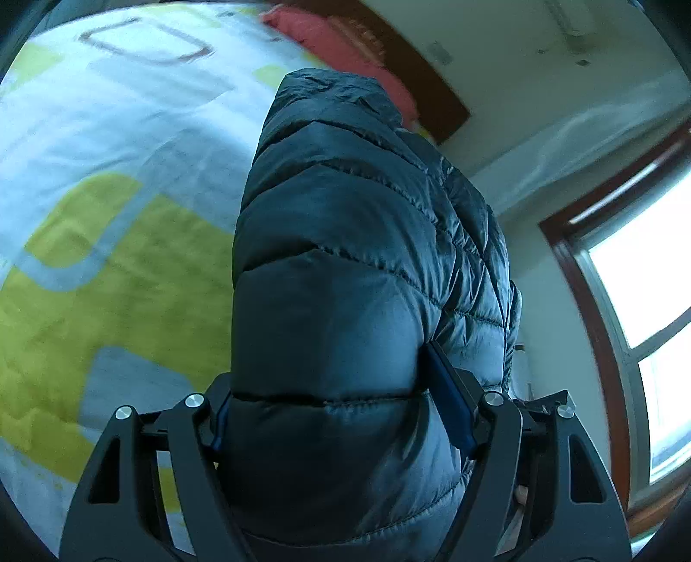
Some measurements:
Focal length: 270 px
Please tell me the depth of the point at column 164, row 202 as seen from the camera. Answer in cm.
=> Around 15.2 centimeters.
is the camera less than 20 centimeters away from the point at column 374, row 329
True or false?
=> True.
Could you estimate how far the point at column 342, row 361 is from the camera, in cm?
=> Around 8.0 centimeters.
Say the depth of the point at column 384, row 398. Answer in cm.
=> Around 8.5 centimeters.
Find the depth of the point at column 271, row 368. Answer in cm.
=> Around 7.6 centimeters.
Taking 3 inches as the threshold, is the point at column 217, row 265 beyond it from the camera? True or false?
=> True.
